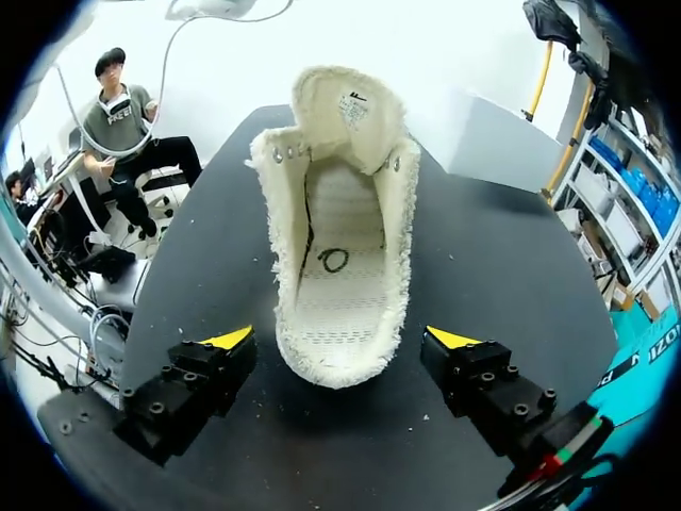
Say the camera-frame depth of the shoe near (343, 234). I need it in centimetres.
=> 19.6
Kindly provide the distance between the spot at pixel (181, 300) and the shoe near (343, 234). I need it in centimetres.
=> 15.2
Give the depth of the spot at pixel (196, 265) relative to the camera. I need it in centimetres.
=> 17.0
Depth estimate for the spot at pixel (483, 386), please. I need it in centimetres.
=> 5.4
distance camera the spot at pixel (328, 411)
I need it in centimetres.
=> 11.4
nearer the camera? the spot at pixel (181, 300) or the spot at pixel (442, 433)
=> spot at pixel (442, 433)
